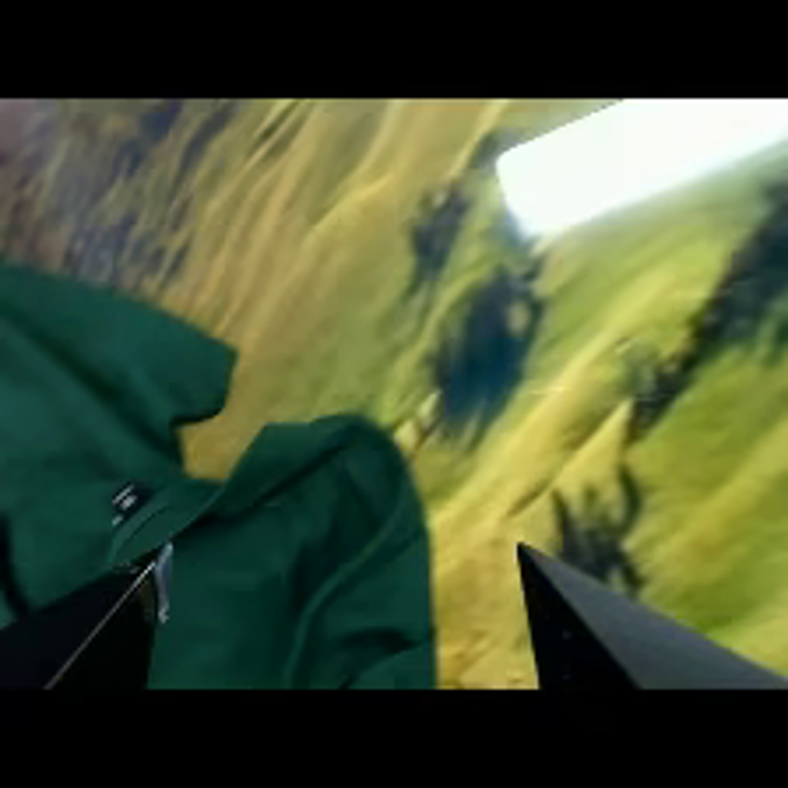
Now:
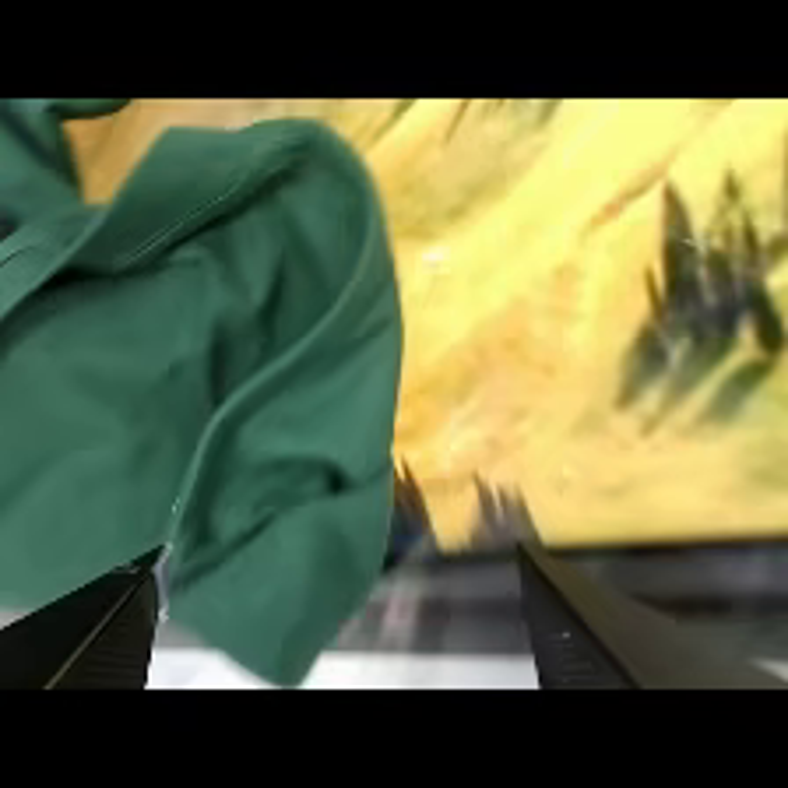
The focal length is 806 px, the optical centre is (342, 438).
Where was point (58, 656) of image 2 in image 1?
on the gripper
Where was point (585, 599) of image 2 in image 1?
on the gripper
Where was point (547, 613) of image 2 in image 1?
on the gripper
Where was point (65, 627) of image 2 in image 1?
on the gripper
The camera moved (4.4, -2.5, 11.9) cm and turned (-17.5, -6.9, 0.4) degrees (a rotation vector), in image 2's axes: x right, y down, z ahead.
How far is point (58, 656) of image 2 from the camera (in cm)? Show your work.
Match in image 1: it moves with the camera, so can't triangulate
Estimated depth: about 13.8 cm
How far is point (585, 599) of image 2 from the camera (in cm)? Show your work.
Match in image 1: it moves with the camera, so can't triangulate
Estimated depth: about 16.0 cm
